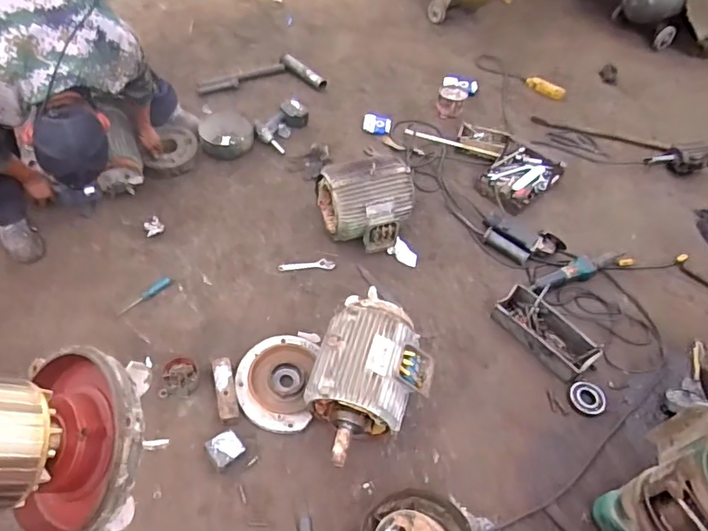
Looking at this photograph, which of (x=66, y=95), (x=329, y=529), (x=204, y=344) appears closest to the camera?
(x=66, y=95)

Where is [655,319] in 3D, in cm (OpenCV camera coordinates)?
(94.7, 17.2, 171.5)

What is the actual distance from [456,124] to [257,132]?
826 mm

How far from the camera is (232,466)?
1.33 metres

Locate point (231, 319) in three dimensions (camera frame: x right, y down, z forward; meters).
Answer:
(-0.388, 0.172, 1.590)

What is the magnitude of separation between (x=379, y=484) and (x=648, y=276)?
114.0 cm

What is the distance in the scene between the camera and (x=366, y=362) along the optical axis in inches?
50.30

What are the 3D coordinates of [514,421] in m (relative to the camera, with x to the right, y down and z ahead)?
(0.437, 0.430, 1.456)

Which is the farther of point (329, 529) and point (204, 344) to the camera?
point (204, 344)

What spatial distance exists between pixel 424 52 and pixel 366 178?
121.2 cm

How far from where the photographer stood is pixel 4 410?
0.47 meters

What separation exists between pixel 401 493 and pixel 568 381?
1.973ft

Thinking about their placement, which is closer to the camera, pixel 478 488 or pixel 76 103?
pixel 76 103

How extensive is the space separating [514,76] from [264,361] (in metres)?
1.88

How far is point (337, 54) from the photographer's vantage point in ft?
7.82

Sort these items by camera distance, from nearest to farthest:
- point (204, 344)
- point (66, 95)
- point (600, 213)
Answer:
point (66, 95)
point (204, 344)
point (600, 213)

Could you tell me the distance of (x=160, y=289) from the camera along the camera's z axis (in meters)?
1.61

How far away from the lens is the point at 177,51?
229.9cm

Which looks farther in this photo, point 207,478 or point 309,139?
point 309,139

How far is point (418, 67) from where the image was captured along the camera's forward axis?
245.4cm

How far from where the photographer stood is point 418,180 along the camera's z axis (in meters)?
1.98

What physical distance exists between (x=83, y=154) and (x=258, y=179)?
77.7cm

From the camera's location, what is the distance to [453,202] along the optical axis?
1.92 m
